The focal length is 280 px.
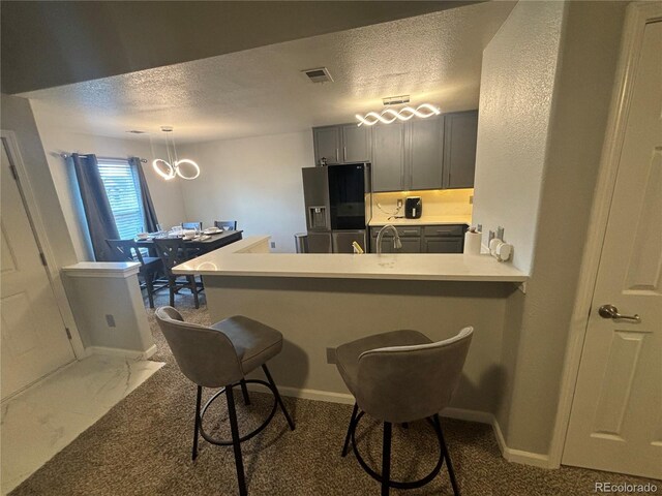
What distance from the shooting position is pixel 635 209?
1093mm

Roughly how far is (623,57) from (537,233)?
67 centimetres

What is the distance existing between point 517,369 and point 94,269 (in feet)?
10.5

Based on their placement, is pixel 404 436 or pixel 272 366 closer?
pixel 404 436

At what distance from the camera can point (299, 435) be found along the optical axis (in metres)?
1.69

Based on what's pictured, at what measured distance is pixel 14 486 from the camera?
1495 millimetres

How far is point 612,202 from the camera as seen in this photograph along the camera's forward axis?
3.62ft

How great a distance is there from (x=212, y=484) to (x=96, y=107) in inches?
135

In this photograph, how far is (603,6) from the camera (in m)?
0.98

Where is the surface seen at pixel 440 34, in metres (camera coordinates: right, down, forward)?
(0.67, -1.31, 1.70)

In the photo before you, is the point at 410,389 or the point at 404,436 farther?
the point at 404,436

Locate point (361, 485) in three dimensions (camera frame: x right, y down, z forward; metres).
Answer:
(0.15, 1.19, 1.40)

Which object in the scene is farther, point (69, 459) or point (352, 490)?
point (69, 459)

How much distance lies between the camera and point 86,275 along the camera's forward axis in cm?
247

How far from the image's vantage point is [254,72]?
216 cm

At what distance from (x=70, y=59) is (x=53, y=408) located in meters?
2.50

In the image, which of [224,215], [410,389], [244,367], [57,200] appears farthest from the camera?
[224,215]

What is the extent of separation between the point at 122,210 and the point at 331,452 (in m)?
4.96

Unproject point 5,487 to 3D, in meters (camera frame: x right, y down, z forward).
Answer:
(-1.75, 1.29, 1.49)

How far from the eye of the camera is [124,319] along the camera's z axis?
252cm

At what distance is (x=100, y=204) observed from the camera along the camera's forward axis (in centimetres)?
420

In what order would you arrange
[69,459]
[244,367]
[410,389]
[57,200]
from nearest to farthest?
1. [410,389]
2. [244,367]
3. [69,459]
4. [57,200]

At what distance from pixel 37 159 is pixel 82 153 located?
229 centimetres
